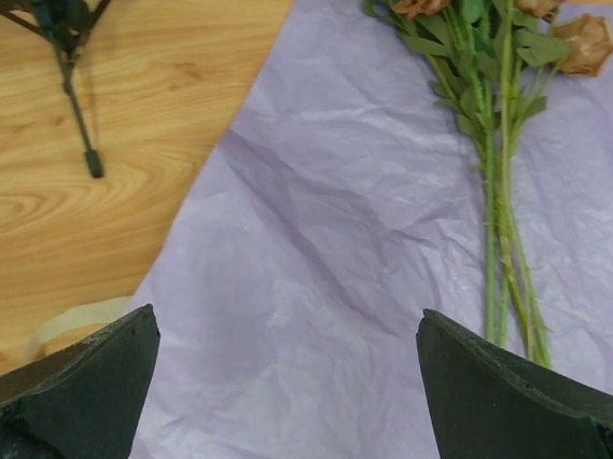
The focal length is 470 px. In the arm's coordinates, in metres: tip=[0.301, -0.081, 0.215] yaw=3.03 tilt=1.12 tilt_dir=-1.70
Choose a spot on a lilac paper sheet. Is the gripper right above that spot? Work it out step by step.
Lilac paper sheet: at (322, 242)
Going straight down, the gripper lands at: (281, 344)
Offset right in the picture ≈ 0.030 m
Offset up in the picture ≈ 0.074 m
Picture right, in the arm's axes = (cos(yaw), sin(yaw)) = (cos(3.03), sin(3.03)) = (-0.994, 0.111)
Picture up, in the arm's axes = (-sin(yaw), cos(yaw)) = (-0.111, -0.994)
Move = offset right × picture right + offset up × picture up = 0.030 × (-0.994, 0.111) + 0.074 × (-0.111, -0.994) = (-0.038, -0.070) m
Goal = tip + move = (0.301, -0.081) + (-0.038, -0.070) = (0.263, -0.151) m
Length of the move = √((-0.038)² + (-0.070)²) = 0.080 m
Lined up (within 0.02 m)? 0.080 ≥ 0.02, so no
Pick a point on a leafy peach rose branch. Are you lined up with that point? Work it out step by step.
Leafy peach rose branch: at (484, 40)
Going straight down, the gripper lands at: (281, 344)
Offset right in the picture ≈ 0.152 m
Offset up in the picture ≈ 0.228 m
Picture right, in the arm's axes = (cos(yaw), sin(yaw)) = (cos(3.03), sin(3.03)) = (-0.994, 0.111)
Picture up, in the arm's axes = (-sin(yaw), cos(yaw)) = (-0.111, -0.994)
Move = offset right × picture right + offset up × picture up = 0.152 × (-0.994, 0.111) + 0.228 × (-0.111, -0.994) = (-0.176, -0.210) m
Goal = tip + move = (0.301, -0.081) + (-0.176, -0.210) = (0.125, -0.291) m
Length of the move = √((-0.176)² + (-0.210)²) = 0.274 m
Lined up (within 0.02 m)? 0.274 ≥ 0.02, so no
